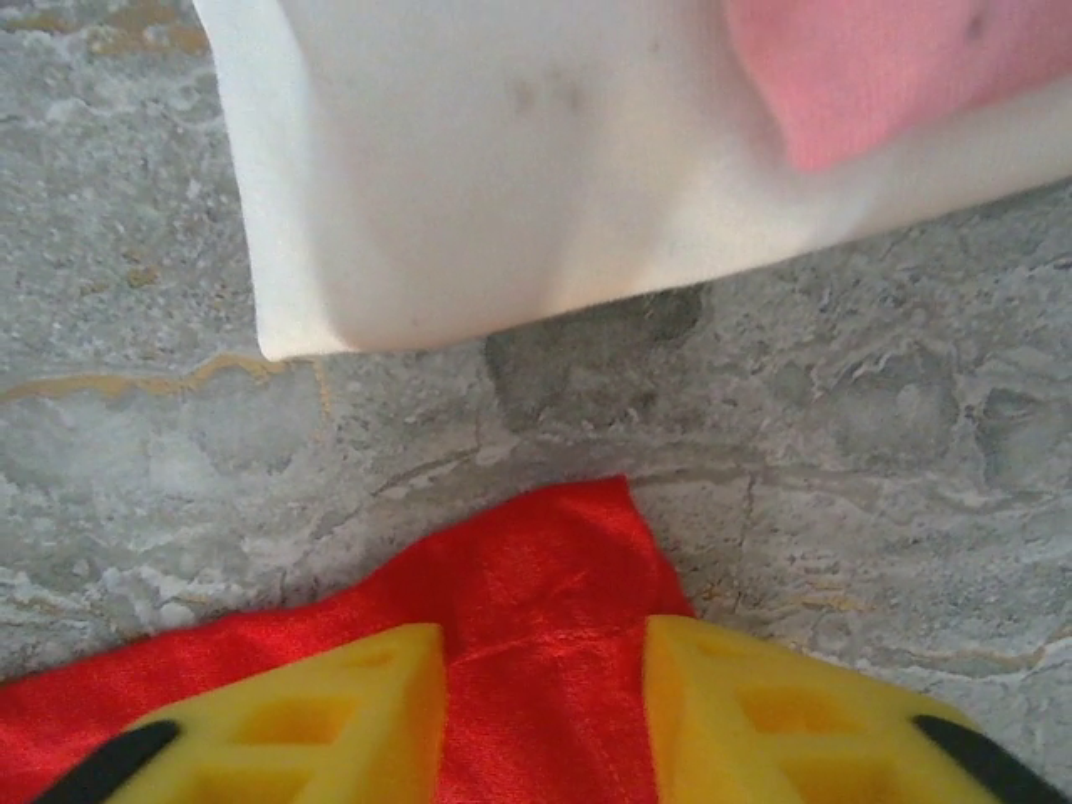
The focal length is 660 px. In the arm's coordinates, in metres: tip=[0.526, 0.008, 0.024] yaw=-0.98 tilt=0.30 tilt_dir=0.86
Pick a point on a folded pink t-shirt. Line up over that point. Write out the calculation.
Folded pink t-shirt: at (888, 67)
Going straight down, the gripper lands at: (546, 641)
Gap right in the picture ≈ 0.030 m
Gap up in the picture ≈ 0.066 m
Picture right, in the arm's axes = (cos(yaw), sin(yaw)) = (cos(-0.98), sin(-0.98)) = (0.557, -0.830)
Picture up, in the arm's axes = (-sin(yaw), cos(yaw)) = (0.830, 0.557)
Move = gap right × picture right + gap up × picture up = 0.030 × (0.557, -0.830) + 0.066 × (0.830, 0.557) = (0.071, 0.012) m
New position = tip + move = (0.526, 0.008) + (0.071, 0.012) = (0.597, 0.020) m
Length of the move = √(0.071² + 0.012²) = 0.072 m
Lined up already (within 0.02 m)? 0.072 ≥ 0.02, so no
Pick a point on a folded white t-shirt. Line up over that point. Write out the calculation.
Folded white t-shirt: at (503, 168)
Going straight down, the gripper lands at: (546, 641)
Gap right in the picture ≈ -0.001 m
Gap up in the picture ≈ 0.062 m
Picture right, in the arm's axes = (cos(yaw), sin(yaw)) = (cos(-0.98), sin(-0.98)) = (0.557, -0.830)
Picture up, in the arm's axes = (-sin(yaw), cos(yaw)) = (0.830, 0.557)
Move = gap right × picture right + gap up × picture up = -0.001 × (0.557, -0.830) + 0.062 × (0.830, 0.557) = (0.051, 0.035) m
New position = tip + move = (0.526, 0.008) + (0.051, 0.035) = (0.577, 0.043) m
Length of the move = √(0.051² + 0.035²) = 0.062 m
Lined up already (within 0.02 m)? 0.062 ≥ 0.02, so no
